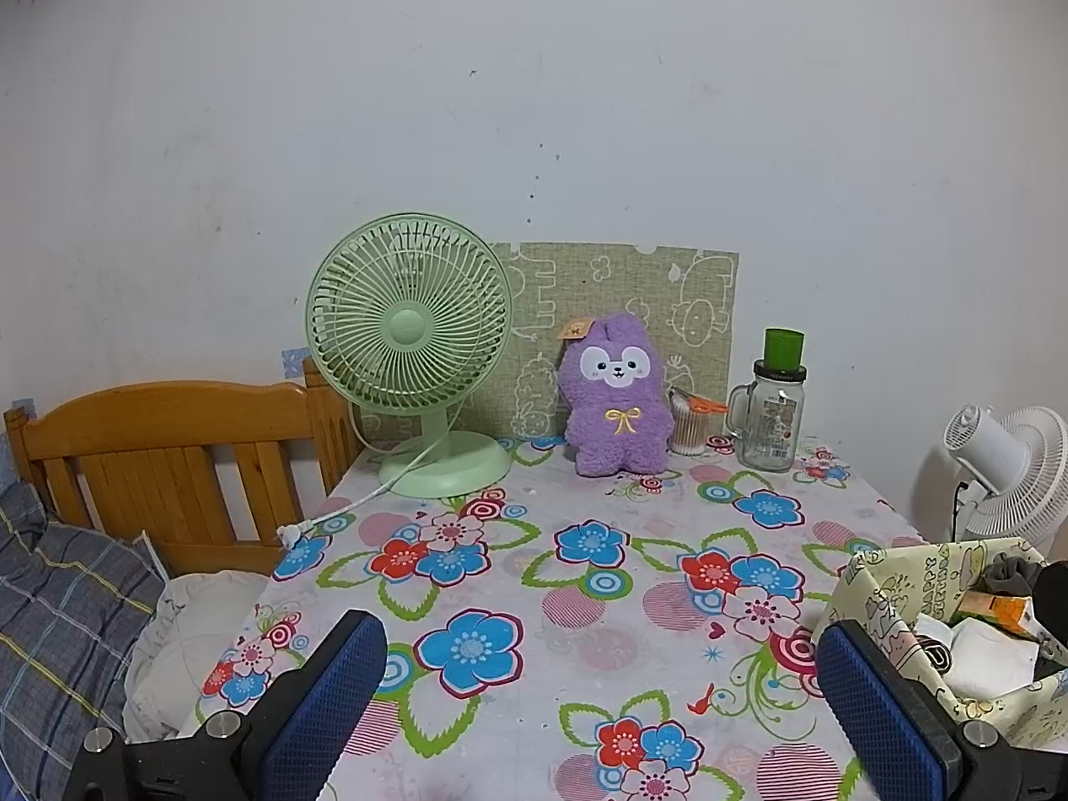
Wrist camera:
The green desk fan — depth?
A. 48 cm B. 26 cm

A

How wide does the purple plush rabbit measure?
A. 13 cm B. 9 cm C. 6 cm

A

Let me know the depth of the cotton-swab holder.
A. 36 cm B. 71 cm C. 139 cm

B

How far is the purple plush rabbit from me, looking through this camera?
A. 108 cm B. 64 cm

B

